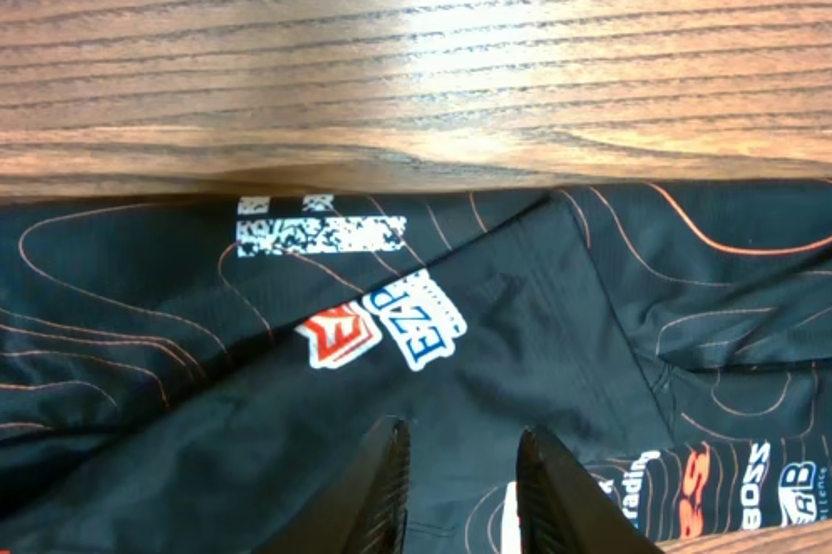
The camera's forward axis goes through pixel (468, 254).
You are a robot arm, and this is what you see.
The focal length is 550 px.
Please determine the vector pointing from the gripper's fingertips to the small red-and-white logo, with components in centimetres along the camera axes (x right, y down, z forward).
(-4.1, -0.8, 8.7)

